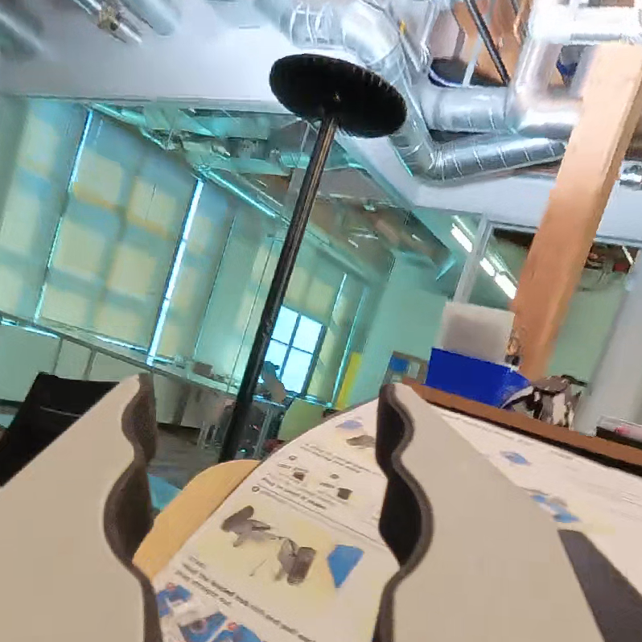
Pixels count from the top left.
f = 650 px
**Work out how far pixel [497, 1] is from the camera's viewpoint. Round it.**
385cm

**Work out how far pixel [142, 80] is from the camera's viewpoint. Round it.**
427cm

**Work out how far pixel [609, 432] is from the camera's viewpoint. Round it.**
145cm

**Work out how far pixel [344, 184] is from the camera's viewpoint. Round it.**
515cm

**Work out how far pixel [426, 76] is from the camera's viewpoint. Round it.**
390cm

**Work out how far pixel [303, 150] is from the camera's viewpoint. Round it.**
527cm

